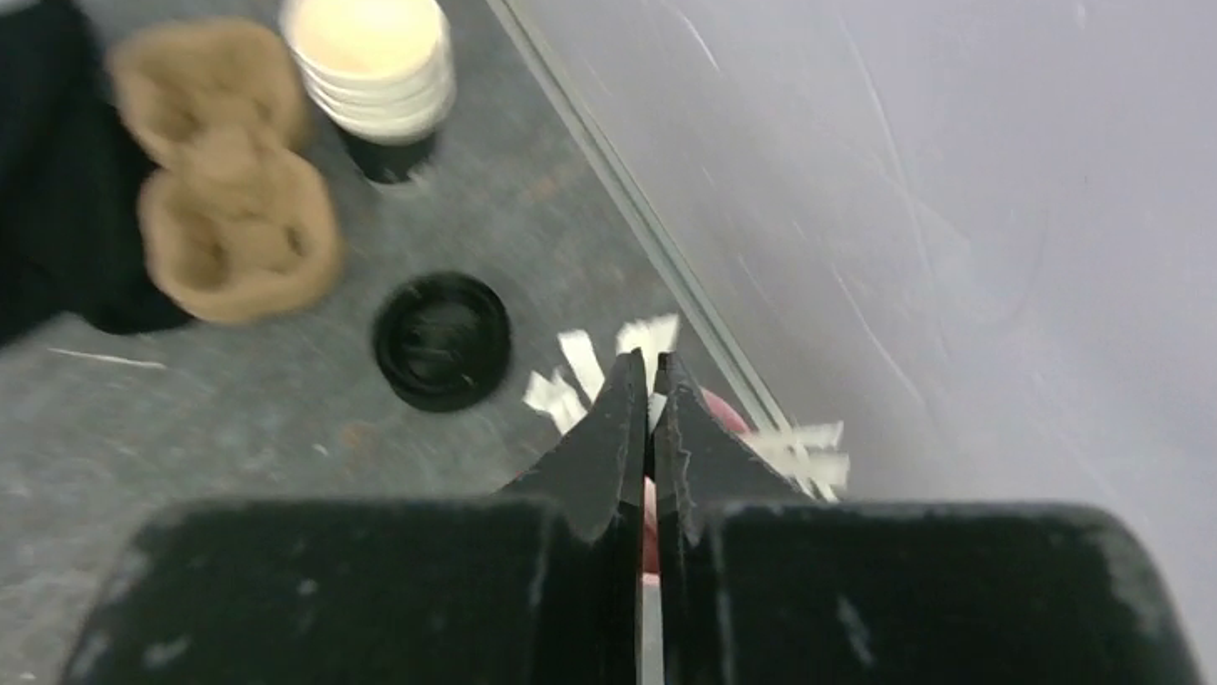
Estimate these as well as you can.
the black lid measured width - 8.8 centimeters
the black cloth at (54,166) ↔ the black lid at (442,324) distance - 26.4 centimeters
